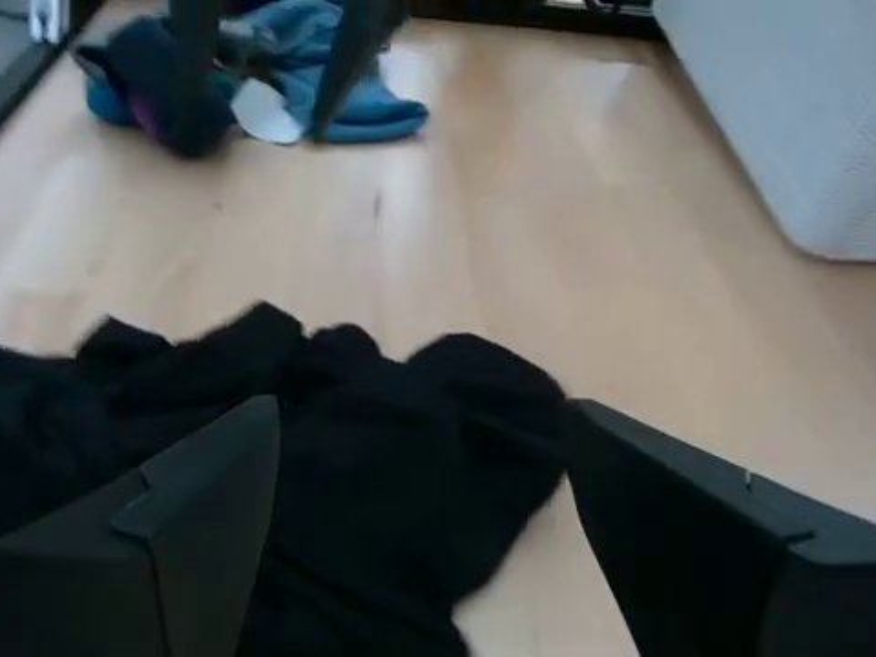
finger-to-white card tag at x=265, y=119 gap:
33.9 cm
